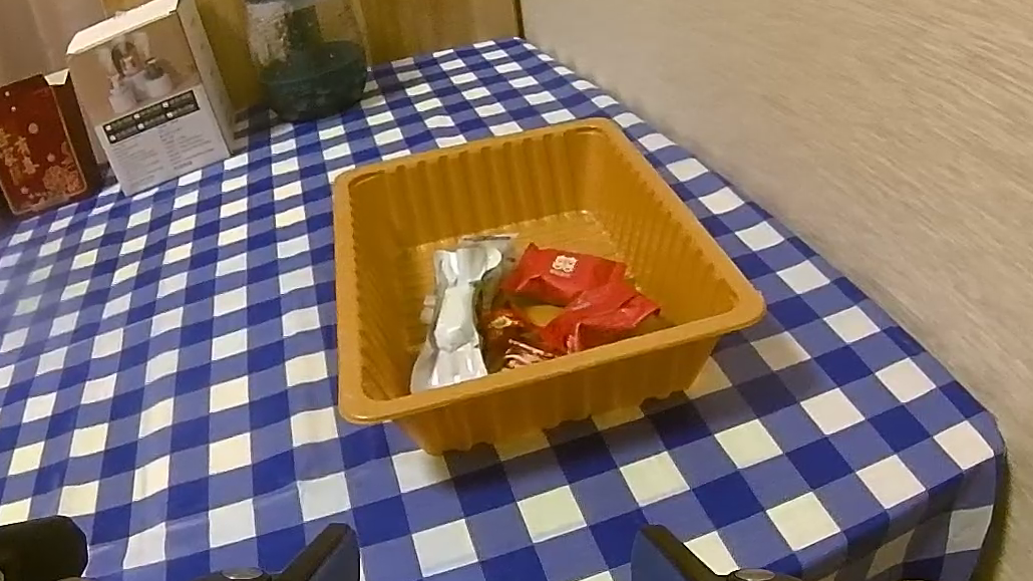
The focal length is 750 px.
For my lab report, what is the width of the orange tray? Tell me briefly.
I'd put it at 0.211 m.
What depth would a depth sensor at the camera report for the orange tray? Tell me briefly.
0.559 m or so.
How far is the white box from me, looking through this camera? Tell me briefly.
The depth is 0.678 m.
